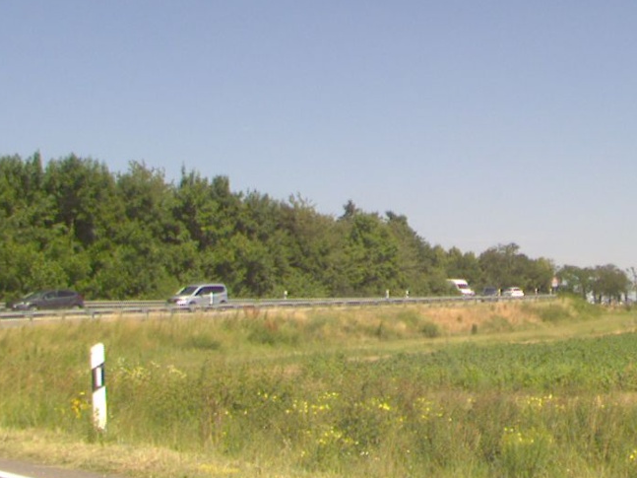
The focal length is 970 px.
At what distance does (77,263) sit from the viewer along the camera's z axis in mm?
62653

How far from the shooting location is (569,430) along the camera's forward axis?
10.6m

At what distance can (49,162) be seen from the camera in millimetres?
67661

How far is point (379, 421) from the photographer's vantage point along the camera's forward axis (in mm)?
11278

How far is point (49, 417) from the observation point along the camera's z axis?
13014 millimetres

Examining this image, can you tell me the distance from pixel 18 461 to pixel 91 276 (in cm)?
5561

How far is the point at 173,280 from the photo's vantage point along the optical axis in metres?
70.0

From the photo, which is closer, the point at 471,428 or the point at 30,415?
the point at 471,428

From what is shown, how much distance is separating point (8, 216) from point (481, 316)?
3529cm

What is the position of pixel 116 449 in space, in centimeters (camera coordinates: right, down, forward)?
(-187, 191, 927)

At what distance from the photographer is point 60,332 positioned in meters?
37.7

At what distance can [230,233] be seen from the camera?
74.2 meters

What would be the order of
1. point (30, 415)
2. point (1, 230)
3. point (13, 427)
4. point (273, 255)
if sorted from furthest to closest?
1. point (273, 255)
2. point (1, 230)
3. point (30, 415)
4. point (13, 427)

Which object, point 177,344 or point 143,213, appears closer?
point 177,344

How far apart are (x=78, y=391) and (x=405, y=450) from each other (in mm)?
6223

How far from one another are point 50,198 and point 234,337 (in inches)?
966

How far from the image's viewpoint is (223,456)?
36.5 ft

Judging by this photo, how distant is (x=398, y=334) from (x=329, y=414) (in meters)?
49.7

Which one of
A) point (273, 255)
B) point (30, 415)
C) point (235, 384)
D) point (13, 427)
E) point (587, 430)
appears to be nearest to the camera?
point (587, 430)

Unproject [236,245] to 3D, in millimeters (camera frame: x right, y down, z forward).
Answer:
(-6053, 555, 74710)

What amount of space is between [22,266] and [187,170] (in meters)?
18.4

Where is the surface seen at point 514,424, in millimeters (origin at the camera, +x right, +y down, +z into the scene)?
(2132, 1933, 10274)

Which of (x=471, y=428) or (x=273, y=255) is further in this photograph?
(x=273, y=255)
